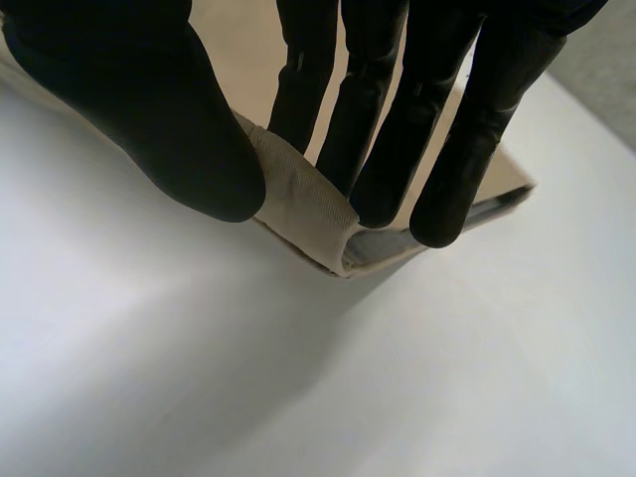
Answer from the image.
Prompt: Length of the straight line joining the point at (72, 423) and the point at (482, 462) in m? Tell me briefly.
Response: ~0.222 m

Prompt: Along the viewing direction, how far away is the point at (72, 423) in m? Tell me briefly.
Response: Estimated at 0.174 m.

Prompt: Where along the depth axis is the point at (619, 401), counting from the camera in m? Answer in a sentence.
Response: I'd say 0.299 m.

Prompt: Which one's nearer, the point at (545, 147) or the point at (154, 378)? Answer in a sentence.
Response: That would be the point at (154, 378).

Prompt: Estimate the camera's range to the point at (162, 311). I need it in m. Answer in a sentence.
Response: It's about 0.209 m away.

